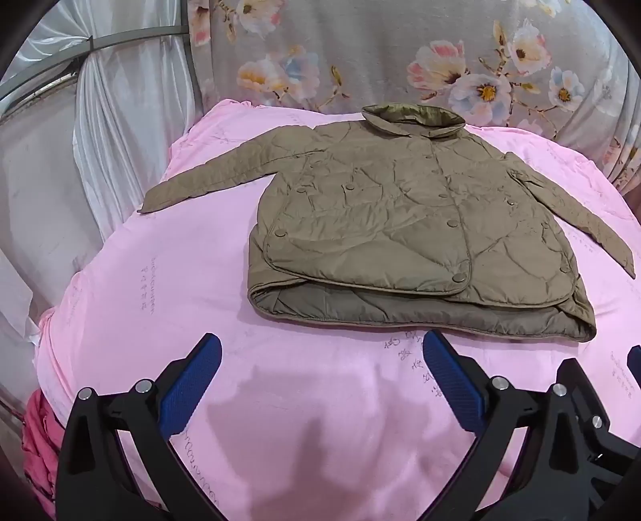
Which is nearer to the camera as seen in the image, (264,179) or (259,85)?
(264,179)

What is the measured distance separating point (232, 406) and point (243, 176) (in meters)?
0.40

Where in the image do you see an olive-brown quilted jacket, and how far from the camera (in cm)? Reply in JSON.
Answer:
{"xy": [400, 225], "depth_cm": 28.6}

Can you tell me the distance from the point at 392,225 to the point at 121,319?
379 millimetres

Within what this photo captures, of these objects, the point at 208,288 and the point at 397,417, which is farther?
the point at 208,288

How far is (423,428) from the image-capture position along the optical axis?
0.498ft

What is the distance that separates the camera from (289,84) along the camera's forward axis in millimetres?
627

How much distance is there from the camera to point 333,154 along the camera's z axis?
442 millimetres

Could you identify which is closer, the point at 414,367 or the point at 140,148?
the point at 414,367

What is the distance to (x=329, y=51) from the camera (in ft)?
1.69

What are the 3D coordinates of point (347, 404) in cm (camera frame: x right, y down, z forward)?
(2.2, 11.9, 17.8)

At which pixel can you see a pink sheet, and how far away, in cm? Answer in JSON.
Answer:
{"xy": [168, 288], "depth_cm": 27.8}

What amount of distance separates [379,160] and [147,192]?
523mm

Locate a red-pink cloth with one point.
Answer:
(38, 441)

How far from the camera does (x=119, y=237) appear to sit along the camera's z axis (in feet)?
1.24

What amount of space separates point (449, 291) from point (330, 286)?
0.11 meters

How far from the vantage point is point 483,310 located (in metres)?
0.19

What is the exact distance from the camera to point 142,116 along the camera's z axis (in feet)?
1.39

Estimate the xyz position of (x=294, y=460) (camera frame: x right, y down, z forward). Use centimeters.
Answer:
(-2.0, 15.9, 14.7)

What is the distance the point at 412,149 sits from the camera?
451 mm

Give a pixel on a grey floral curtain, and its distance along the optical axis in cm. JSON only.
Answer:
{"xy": [400, 60], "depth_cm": 49.4}
